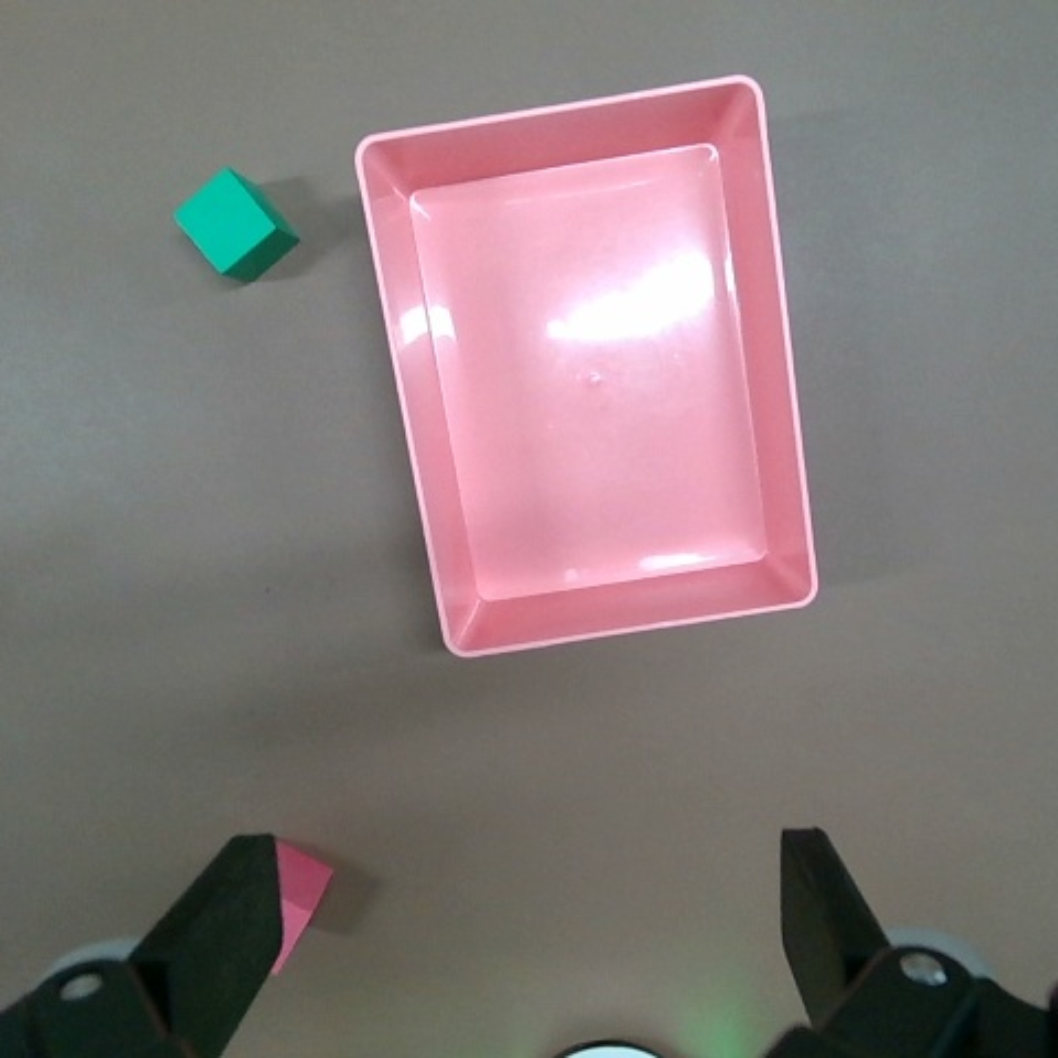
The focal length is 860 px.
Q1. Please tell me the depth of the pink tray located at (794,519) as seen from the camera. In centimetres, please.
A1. 55.5 centimetres

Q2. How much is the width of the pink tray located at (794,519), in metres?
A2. 0.243 metres

